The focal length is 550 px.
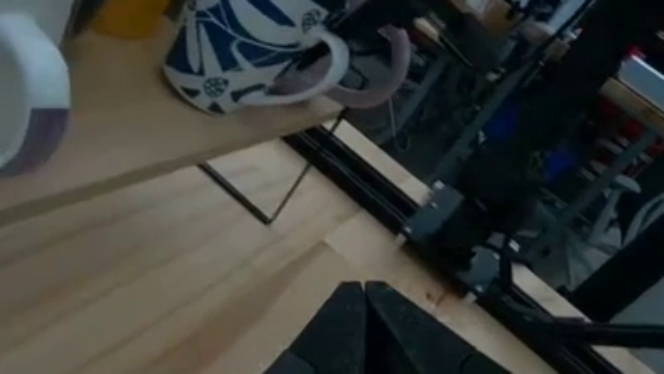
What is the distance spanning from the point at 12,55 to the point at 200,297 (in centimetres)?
30.5

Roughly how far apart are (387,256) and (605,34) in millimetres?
320

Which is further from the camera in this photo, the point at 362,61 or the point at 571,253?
the point at 571,253

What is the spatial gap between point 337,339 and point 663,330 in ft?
2.09

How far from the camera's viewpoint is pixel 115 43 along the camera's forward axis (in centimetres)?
38.4

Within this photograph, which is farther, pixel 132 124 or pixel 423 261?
pixel 423 261

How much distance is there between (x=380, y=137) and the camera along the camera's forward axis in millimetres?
3309

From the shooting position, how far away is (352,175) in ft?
2.40

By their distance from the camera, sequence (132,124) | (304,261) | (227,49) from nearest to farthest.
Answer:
(132,124), (227,49), (304,261)

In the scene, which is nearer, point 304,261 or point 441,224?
point 304,261

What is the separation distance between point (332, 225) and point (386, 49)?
0.811 ft

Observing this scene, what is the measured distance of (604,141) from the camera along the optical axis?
2.89m

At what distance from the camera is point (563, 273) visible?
9.848 feet

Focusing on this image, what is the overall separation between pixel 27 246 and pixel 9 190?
186 mm

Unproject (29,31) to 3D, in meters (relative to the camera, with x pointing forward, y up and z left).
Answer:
(0.173, 0.049, 0.096)

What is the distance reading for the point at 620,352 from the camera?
743 mm

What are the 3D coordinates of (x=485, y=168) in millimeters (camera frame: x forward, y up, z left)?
(627, 20, -174)

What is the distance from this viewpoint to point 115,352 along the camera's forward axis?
0.37 metres

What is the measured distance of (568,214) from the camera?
112.03 inches

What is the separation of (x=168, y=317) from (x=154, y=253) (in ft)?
0.22

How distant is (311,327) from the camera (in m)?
0.08

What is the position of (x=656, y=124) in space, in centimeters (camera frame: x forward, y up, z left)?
(228.9, 25.6, -134.0)

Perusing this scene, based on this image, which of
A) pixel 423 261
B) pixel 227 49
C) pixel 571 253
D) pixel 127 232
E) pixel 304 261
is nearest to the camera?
pixel 227 49
